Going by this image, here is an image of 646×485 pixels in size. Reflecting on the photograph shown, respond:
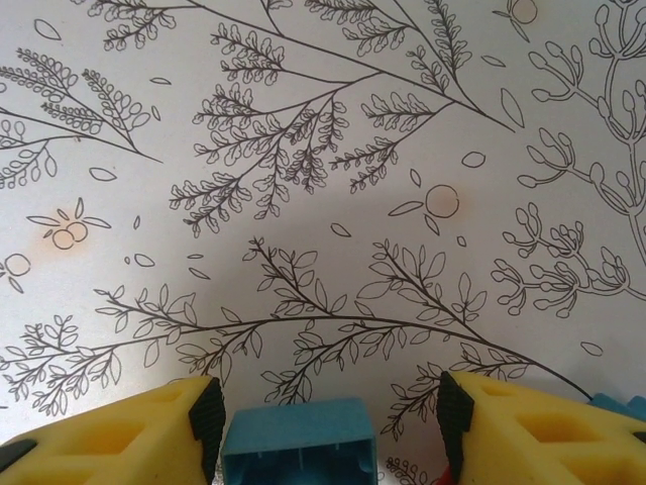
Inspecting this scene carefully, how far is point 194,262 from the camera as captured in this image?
10.0cm

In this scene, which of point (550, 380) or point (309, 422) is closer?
point (309, 422)

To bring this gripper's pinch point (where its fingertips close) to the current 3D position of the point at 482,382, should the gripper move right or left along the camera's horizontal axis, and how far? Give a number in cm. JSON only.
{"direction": "right", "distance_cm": 3.2}

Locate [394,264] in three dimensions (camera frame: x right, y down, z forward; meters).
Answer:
(0.018, 0.006, 0.103)

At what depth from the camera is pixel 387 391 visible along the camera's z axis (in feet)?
0.343

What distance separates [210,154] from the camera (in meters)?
0.099

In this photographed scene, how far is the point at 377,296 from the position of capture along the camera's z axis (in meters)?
0.103

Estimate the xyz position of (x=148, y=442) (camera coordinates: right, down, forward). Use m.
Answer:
(-0.028, 0.032, 0.062)

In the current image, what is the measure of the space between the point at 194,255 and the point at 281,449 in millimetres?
50

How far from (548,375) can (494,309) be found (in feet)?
0.080

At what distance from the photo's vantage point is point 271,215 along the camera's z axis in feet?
0.330

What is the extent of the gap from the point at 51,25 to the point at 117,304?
0.230 ft

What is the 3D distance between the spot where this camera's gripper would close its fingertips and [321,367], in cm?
1.0

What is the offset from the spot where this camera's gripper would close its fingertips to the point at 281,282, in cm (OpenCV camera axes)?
(-1.3, -2.5, 0.8)

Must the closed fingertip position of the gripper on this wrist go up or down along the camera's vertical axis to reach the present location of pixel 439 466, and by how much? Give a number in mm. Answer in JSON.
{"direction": "down", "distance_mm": 25}

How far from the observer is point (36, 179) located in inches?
3.80

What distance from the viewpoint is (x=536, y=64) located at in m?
0.104

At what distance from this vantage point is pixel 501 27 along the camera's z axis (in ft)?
0.337

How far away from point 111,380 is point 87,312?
1.8 cm

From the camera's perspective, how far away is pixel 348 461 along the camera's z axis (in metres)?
0.086

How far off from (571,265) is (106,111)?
0.128 meters

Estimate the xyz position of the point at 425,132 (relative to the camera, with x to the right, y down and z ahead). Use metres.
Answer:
(0.026, -0.028, 0.102)

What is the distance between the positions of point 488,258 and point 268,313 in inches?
2.35
